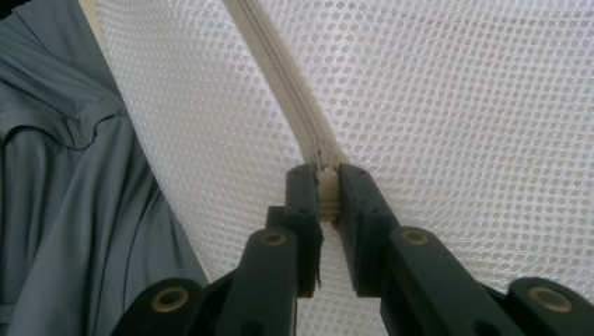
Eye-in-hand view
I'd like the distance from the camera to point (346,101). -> about 4.9 inches
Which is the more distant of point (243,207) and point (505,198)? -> point (505,198)
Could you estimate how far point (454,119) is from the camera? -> about 5.5 inches
